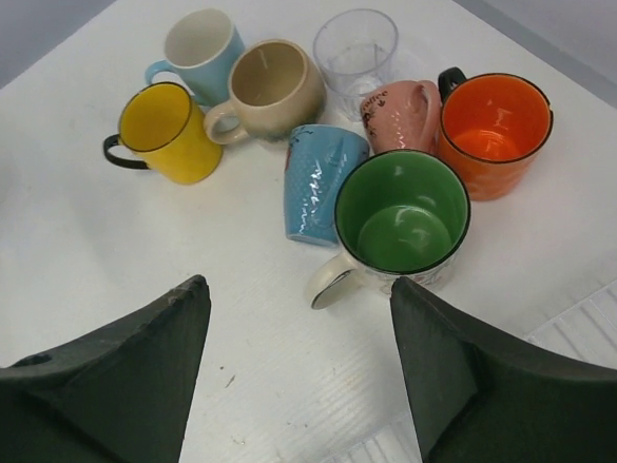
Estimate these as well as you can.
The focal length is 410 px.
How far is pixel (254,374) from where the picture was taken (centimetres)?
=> ~40.1 centimetres
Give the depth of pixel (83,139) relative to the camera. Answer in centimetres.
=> ~57.0 centimetres
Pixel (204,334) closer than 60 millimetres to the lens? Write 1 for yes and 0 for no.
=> 0
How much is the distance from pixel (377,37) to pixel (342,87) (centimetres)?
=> ~6.8 centimetres
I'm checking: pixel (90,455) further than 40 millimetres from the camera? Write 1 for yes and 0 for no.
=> 1
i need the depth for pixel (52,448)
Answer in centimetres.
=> ~5.9 centimetres
